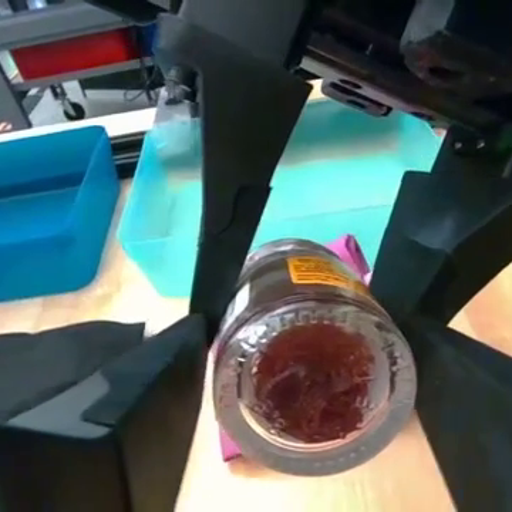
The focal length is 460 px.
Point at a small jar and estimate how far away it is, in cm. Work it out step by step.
Pixel: (313, 391)
Edges: (239, 282), (368, 458)
Span in pixels = √((368 - 239)² + (458 - 282)²) = 218 px
True span ≈ 4.6 cm
Distance from the camera = focal length × true span / span in pixels = 460 × 4.6 / 218 = 9.7 cm
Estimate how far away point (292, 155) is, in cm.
48.1
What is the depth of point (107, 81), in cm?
280.9
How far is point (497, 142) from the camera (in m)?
0.104
